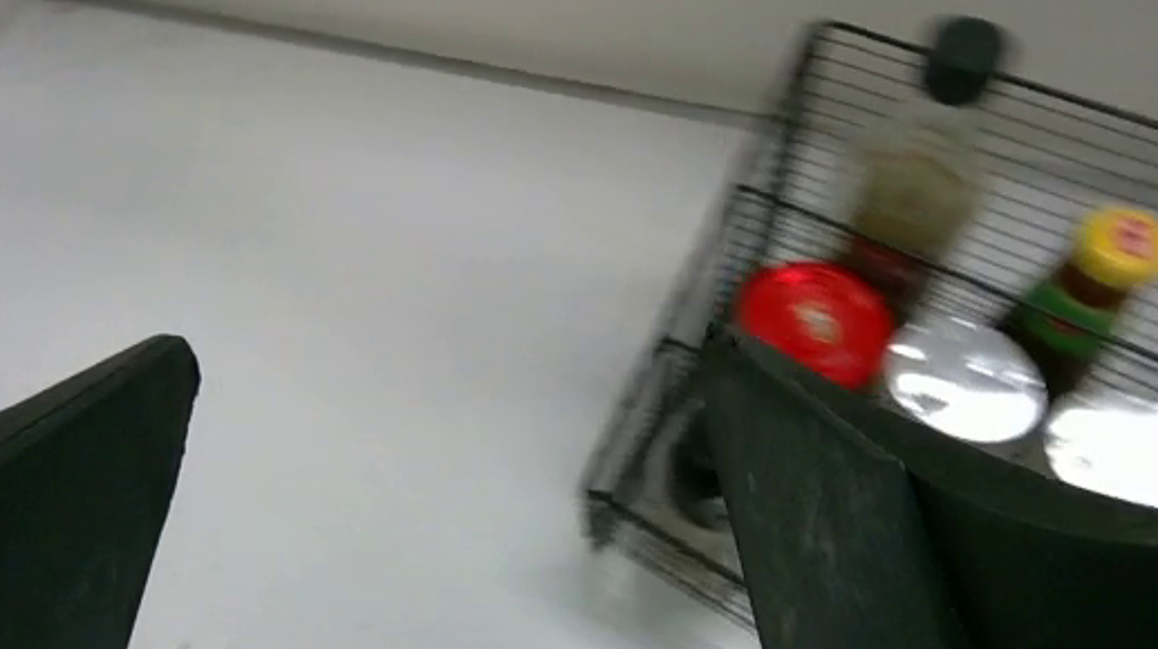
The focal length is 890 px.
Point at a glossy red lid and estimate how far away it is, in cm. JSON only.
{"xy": [809, 307], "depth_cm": 39.9}
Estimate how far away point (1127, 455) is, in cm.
33.2
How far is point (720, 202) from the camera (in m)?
0.649
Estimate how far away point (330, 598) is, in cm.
52.1
